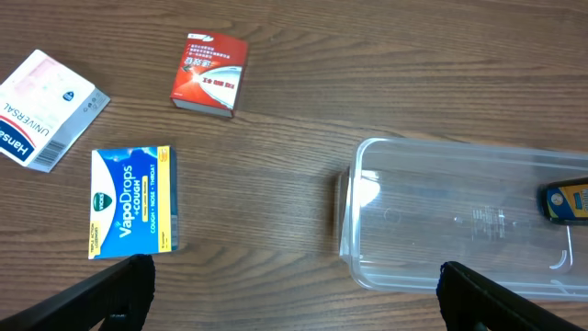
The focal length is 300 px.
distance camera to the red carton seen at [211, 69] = 336 millimetres
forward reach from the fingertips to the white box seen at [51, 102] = 237 millimetres
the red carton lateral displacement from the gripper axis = left 94 millimetres
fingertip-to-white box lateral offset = left 256 millimetres
